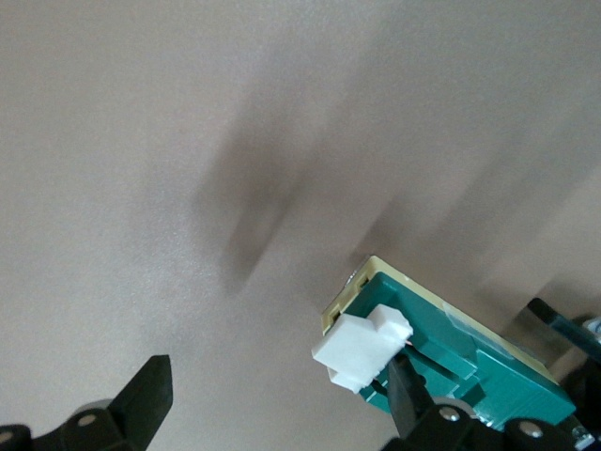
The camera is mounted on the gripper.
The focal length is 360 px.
How far back from the lens is the spot at (67, 69)?
A. 15 cm B. 21 cm
A
Quick one: depth of the spot at (33, 279)?
A. 12 cm B. 29 cm C. 18 cm D. 46 cm
C
What distance separates the spot at (79, 243) from the camera?
A. 18 cm B. 9 cm
A
How far away does the spot at (357, 299) sit from the point where this was shot?
A. 11 cm B. 27 cm C. 17 cm
C
Estimate depth: the spot at (306, 234).
A. 17 cm B. 11 cm
A
Is the spot at (566, 67) more in the foreground than the spot at (152, 326)?
A. No B. Yes
B
